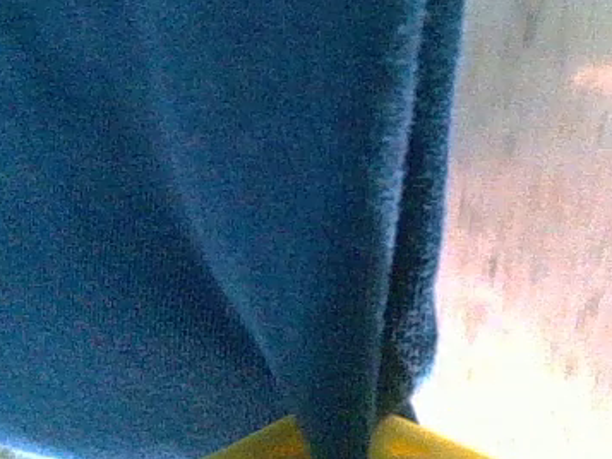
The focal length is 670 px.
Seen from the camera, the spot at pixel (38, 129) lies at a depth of 13.8 cm.
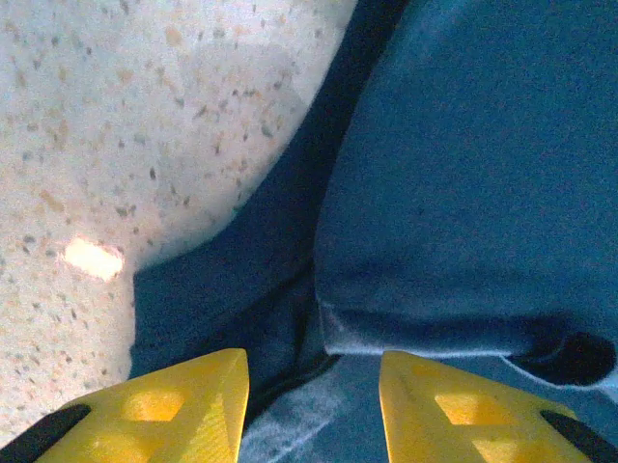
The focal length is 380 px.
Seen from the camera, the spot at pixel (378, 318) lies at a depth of 12.3 cm.
